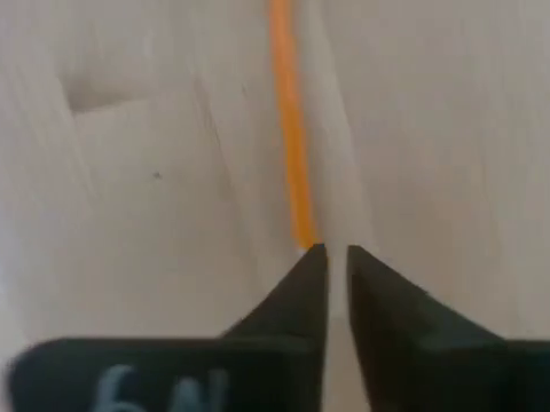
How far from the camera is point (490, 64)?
129mm

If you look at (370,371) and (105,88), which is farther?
(105,88)

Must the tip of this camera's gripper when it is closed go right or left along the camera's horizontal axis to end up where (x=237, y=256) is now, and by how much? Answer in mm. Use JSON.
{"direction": "left", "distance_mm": 34}

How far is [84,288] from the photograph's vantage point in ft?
0.48

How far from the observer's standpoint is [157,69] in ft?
0.45

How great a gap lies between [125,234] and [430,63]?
129 mm

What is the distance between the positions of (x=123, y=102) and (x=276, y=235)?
0.07 metres

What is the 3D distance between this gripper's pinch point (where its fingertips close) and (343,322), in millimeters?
43

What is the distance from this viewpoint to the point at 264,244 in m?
0.14

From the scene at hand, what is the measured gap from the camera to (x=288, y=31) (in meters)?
0.13

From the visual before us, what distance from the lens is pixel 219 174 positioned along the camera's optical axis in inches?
5.47

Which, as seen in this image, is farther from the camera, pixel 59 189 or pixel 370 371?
pixel 59 189

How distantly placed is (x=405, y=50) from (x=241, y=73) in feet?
0.20

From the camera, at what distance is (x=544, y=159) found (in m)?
0.13

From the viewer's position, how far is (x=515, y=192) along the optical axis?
13.2cm

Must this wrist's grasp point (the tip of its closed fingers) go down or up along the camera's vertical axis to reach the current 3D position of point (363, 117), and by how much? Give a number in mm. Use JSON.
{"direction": "up", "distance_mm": 51}

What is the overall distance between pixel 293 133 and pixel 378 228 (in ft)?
0.15

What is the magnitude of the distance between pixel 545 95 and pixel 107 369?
16.0 centimetres

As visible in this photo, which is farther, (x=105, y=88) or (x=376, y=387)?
(x=105, y=88)

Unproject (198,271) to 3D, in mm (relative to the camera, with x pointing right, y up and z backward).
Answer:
(-29, -25, -144)

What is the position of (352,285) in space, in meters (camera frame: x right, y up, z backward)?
(0.020, -0.021, -0.094)

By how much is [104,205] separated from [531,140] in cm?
16.1

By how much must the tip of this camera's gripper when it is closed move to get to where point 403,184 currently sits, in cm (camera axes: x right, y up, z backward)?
(2.8, 2.6, -2.7)

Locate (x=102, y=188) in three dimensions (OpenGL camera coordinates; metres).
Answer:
(-0.063, 0.007, -0.143)

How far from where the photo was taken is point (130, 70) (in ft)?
0.45
